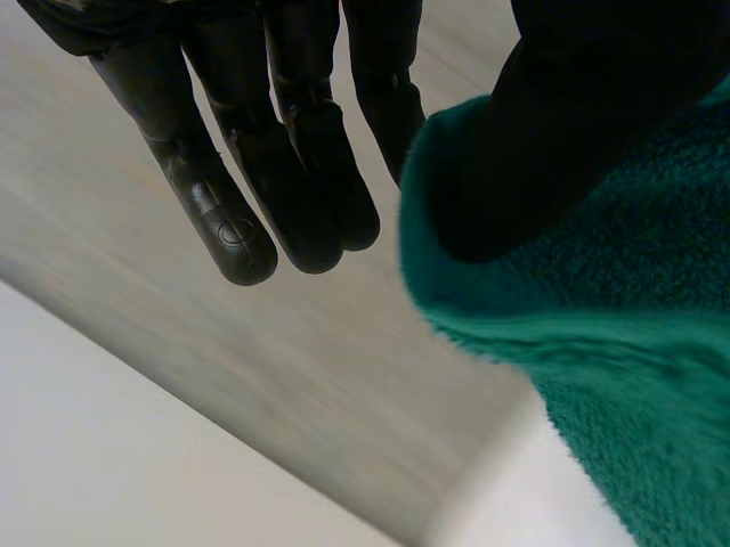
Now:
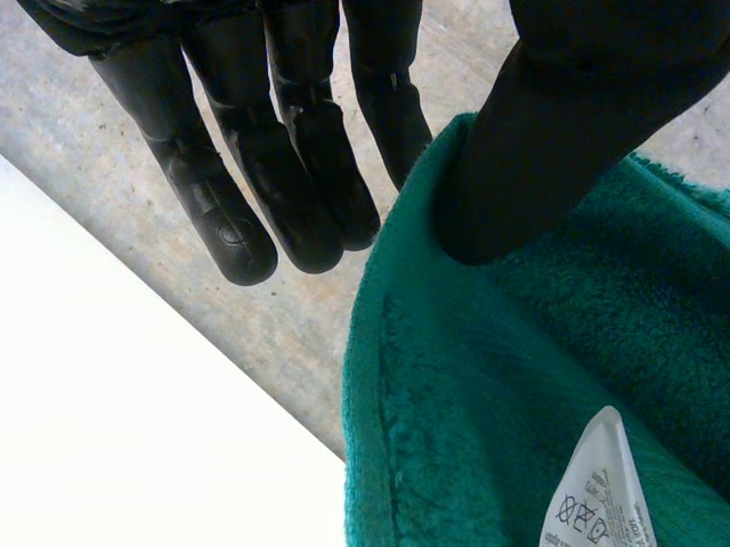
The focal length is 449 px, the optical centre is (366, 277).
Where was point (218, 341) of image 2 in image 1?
[129, 355]
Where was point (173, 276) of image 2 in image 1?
[65, 286]
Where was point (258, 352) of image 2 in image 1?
[178, 363]
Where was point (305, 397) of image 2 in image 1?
[237, 406]
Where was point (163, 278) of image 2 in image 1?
[53, 290]
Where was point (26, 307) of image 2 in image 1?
out of view
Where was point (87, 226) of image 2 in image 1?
out of view
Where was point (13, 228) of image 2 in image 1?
out of view
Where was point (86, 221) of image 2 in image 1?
out of view
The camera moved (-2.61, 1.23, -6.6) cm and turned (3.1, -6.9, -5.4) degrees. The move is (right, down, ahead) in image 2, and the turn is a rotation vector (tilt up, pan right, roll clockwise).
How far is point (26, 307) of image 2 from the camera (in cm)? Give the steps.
Match in image 1: out of view, so can't triangulate
Estimated depth ~ 65.1 cm
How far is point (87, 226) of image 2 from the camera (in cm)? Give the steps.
Match in image 1: out of view, so can't triangulate
Estimated depth ~ 71.1 cm
